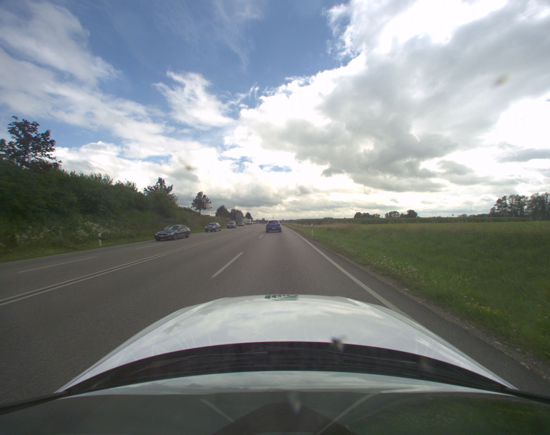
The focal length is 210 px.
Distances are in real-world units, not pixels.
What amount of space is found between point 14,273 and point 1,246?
8.91 meters

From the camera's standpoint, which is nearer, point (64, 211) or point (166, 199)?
point (64, 211)

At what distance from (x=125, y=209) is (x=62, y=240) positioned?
1421 centimetres

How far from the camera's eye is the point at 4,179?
46.0 feet

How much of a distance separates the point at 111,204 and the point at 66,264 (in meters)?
17.6

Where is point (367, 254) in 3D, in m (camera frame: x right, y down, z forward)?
(3.14, 1.34, 7.25)

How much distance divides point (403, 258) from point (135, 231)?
27.3m

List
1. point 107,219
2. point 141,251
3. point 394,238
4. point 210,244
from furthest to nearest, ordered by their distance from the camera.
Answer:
point 107,219 → point 210,244 → point 141,251 → point 394,238

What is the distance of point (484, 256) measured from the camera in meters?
5.62

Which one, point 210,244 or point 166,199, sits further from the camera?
point 166,199

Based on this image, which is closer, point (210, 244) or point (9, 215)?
point (210, 244)

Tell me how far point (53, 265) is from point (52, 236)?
34.7 ft

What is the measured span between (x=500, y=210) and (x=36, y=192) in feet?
88.5

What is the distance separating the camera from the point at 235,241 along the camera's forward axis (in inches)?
596

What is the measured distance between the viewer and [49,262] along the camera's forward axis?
9.25 meters

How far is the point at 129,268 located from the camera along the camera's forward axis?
23.2 feet

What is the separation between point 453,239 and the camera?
7.02 meters

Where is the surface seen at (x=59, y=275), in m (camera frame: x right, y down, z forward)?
(-6.97, 1.86, 6.53)

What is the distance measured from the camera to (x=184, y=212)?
49.7m

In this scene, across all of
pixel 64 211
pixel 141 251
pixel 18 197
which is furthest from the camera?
pixel 64 211

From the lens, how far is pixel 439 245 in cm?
713

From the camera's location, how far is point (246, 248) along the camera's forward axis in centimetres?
1100

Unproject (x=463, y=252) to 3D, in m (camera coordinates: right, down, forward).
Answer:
(5.56, 1.09, 6.21)
